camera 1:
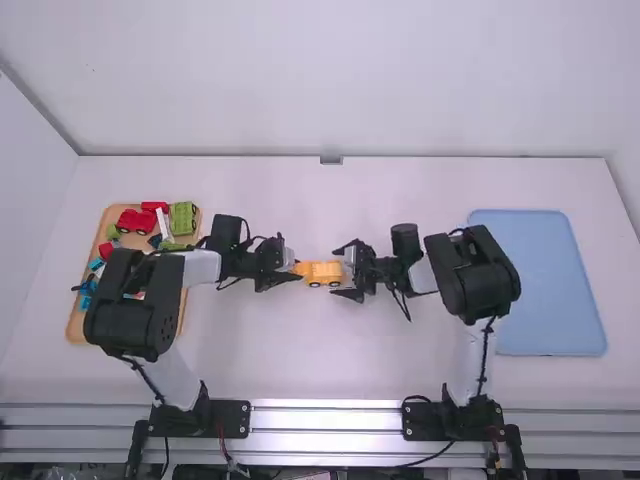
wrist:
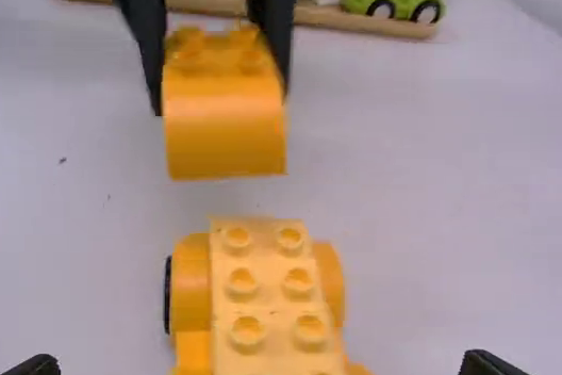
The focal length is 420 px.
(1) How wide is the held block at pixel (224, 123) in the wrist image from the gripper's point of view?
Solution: 0.032 meters
